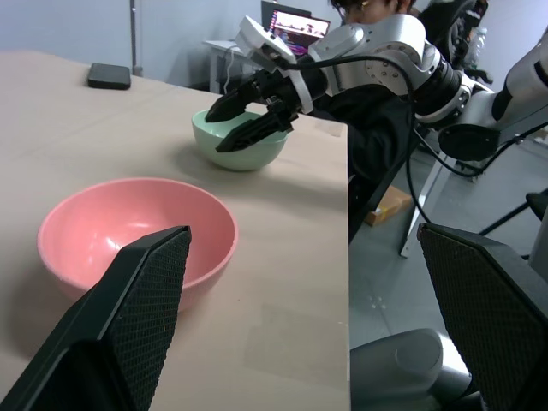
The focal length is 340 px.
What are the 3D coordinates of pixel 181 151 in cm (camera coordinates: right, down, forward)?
(-12.9, -7.7, 47.3)

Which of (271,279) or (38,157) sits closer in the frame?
(271,279)

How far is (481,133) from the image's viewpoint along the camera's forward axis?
37.3cm

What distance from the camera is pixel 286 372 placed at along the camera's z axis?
0.229m

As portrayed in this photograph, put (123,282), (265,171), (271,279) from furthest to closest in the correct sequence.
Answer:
(265,171) → (271,279) → (123,282)

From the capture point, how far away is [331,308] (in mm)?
283

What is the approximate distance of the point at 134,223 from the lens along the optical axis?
1.024ft

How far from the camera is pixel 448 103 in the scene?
1.234 ft

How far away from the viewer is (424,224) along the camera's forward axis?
0.335 feet

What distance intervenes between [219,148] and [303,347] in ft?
0.783

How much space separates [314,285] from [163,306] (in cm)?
23.6

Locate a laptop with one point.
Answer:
(294,25)

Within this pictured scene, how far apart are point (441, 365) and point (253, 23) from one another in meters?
0.409

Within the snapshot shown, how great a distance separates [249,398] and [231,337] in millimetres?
45

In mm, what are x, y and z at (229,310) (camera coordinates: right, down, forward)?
(-35, 81, 264)

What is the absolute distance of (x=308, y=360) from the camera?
241mm

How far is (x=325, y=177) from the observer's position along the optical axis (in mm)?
483

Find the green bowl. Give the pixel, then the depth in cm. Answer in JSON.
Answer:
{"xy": [249, 152], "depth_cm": 41.9}

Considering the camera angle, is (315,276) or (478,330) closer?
(478,330)

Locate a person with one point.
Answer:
(369,11)
